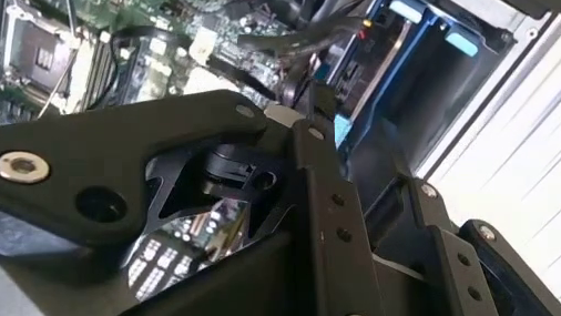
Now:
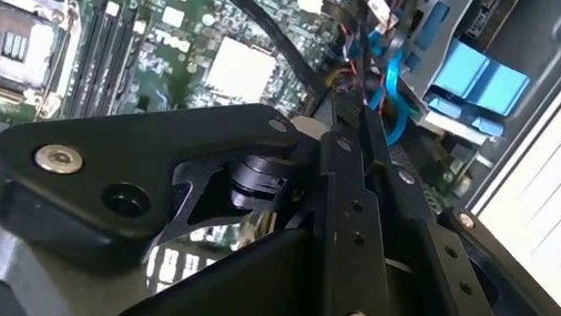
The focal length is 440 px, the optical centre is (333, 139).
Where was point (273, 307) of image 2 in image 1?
on the gripper
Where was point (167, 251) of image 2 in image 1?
[151, 241]
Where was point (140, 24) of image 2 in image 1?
[125, 51]
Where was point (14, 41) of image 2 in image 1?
[44, 55]
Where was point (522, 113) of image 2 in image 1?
hidden
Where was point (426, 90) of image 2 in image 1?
hidden
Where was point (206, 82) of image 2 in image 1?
hidden
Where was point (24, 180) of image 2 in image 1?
on the gripper
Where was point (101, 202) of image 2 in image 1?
on the gripper
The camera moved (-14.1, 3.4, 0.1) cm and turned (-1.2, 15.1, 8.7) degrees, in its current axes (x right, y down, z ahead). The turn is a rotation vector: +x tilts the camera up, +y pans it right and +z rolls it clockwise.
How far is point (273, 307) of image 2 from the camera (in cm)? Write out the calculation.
Match in image 1: it moves with the camera, so can't triangulate
Estimated depth ≈ 7.0 cm
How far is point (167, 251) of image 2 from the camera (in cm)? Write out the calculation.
Match in image 1: (151, 241)
Lens distortion: small
Corrected for the turn = (151, 241) rotated by (1.2, -15.1, -8.7) degrees = (18, 287)
Shift in x = 18 - 167 = -149 px
Pixels from centre = 18 - 333 = -315 px
Depth = (focal length × move right - pixels from centre × move ahead) / shift = (440 × (-14.1) - (-315) × 0.1) / (-149) = (-6204 - (-31.5)) / (-149) = -6172.5 / (-149) = 41.4 cm
